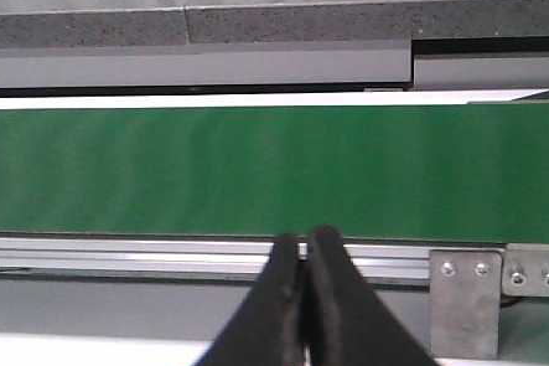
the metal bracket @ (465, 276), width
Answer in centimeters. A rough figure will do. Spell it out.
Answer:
Three centimetres.
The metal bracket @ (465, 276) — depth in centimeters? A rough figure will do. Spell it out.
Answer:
Twenty-nine centimetres.
